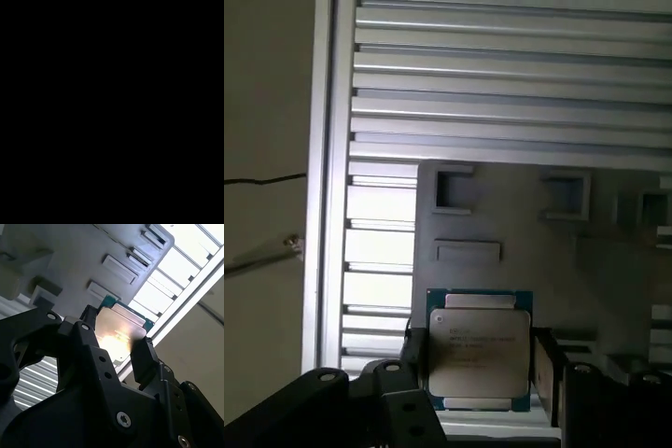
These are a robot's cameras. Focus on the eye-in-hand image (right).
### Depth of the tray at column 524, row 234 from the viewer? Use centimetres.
32.9 centimetres

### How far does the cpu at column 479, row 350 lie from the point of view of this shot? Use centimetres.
15.4 centimetres

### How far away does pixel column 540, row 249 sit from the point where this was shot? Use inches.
13.0 inches

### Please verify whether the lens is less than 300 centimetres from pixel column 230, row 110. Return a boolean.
true

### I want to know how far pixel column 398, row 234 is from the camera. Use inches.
13.3 inches

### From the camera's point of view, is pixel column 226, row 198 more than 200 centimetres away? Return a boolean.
false

